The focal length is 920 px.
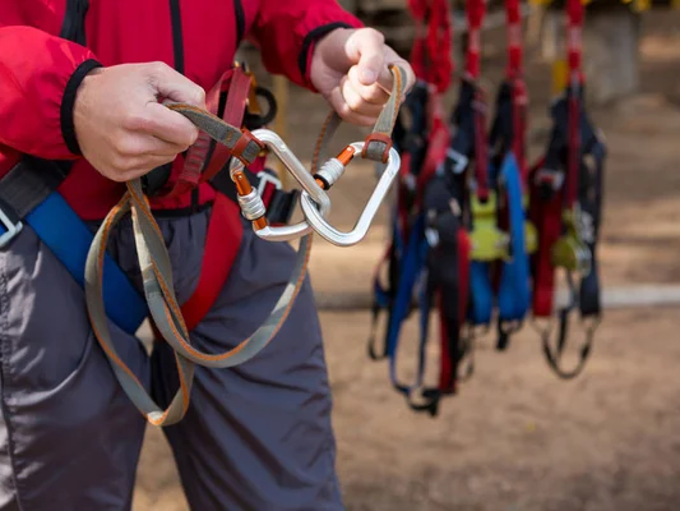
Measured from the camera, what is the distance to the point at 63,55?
938 mm

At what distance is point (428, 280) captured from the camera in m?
2.13

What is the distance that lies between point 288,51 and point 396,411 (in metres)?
1.61

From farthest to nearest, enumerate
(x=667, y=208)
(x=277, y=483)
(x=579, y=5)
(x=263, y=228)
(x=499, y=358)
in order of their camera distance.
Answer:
(x=667, y=208), (x=499, y=358), (x=579, y=5), (x=277, y=483), (x=263, y=228)

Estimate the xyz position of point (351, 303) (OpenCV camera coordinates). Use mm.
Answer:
(32, 134, 2571)

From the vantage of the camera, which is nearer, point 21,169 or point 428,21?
point 21,169

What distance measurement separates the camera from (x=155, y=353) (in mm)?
1307

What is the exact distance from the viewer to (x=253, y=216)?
988 mm

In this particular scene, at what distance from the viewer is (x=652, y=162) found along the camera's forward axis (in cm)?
663

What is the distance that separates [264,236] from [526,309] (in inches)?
54.2

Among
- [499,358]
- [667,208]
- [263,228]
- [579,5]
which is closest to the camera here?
[263,228]

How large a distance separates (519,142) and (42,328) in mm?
1413

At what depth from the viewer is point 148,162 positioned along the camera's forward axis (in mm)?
965

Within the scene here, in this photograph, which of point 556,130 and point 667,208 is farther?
point 667,208

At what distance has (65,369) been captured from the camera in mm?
1143

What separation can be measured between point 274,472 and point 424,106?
1.17 meters

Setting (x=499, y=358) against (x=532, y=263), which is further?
(x=499, y=358)

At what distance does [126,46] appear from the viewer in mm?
1105

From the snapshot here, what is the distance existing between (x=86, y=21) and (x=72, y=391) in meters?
0.45

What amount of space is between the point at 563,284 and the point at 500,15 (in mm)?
7151

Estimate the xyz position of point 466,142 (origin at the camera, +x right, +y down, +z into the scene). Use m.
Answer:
(0.30, -0.27, 2.18)

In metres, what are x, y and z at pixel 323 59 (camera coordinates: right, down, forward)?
(-0.02, -0.27, 1.25)

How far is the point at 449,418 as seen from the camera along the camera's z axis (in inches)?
104
